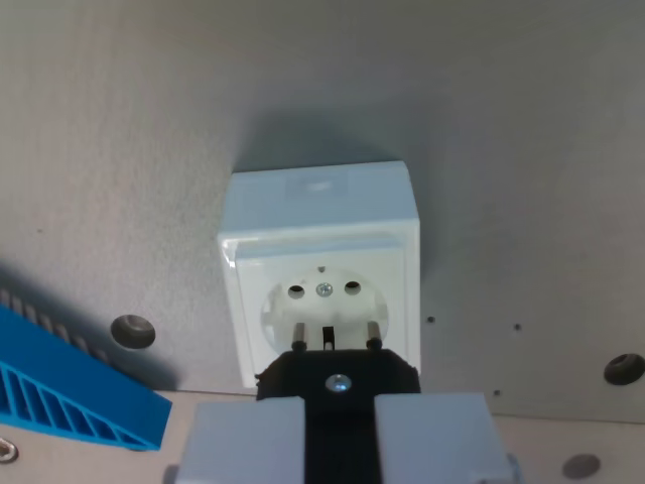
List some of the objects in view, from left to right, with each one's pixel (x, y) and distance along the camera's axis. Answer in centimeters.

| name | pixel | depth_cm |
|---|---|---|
| blue plastic part | [48, 385] | 22.2 |
| white power socket | [337, 247] | 19.3 |

